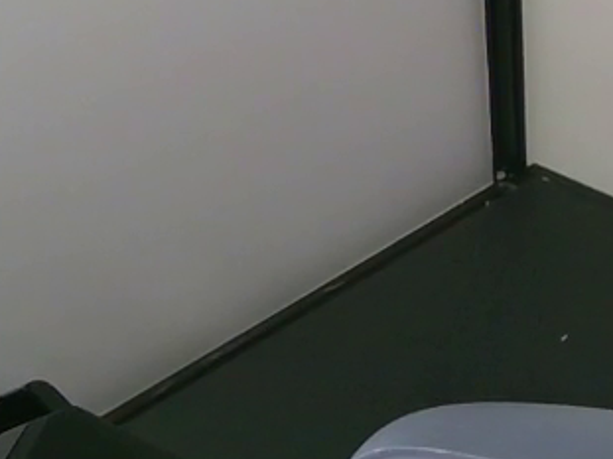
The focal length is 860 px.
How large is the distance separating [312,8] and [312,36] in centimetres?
2.6

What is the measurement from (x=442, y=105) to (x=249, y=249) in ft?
0.866

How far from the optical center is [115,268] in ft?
2.431

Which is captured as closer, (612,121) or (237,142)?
(237,142)

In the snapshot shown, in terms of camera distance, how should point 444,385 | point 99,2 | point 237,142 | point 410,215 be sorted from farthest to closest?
point 410,215
point 237,142
point 444,385
point 99,2

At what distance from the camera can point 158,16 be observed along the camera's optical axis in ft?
2.207

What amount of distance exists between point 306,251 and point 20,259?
11.27 inches

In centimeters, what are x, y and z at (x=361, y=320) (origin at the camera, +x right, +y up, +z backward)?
(5.1, -8.1, -78.3)

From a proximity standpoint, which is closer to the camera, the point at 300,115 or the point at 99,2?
the point at 99,2

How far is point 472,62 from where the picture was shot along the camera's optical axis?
0.907 m

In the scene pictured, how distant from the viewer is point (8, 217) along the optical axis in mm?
668

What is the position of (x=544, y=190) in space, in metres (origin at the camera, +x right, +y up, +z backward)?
(0.258, 0.043, -0.907)

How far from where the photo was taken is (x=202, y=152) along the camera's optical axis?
29.35 inches

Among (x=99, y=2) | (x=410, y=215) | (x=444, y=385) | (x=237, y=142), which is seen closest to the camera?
(x=99, y=2)

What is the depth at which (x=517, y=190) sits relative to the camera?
0.921 m

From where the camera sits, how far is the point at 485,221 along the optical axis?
878 mm

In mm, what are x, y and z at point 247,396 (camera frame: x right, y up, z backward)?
(-47, -137, -726)

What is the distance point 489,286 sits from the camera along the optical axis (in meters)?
0.793

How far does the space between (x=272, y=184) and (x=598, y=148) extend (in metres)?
0.345

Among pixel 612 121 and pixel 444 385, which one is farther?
pixel 612 121

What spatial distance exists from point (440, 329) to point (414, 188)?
0.214 meters

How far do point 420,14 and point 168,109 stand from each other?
11.23 inches

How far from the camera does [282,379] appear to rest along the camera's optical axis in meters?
0.736
